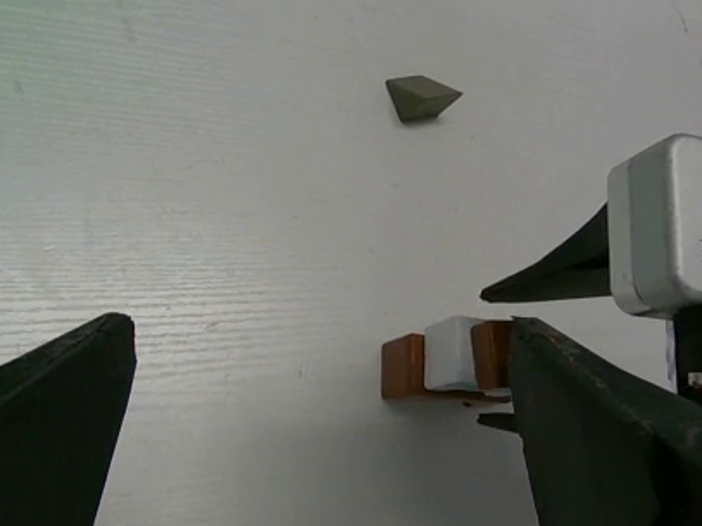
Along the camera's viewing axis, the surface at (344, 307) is 35.4 cm out.
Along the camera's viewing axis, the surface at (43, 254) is 29.9 cm out.
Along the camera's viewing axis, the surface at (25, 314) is 28.9 cm out.
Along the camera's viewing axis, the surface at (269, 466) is 31.4 cm out.
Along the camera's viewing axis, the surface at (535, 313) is 40.6 cm out.
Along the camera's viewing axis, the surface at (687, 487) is 7.2 cm out.
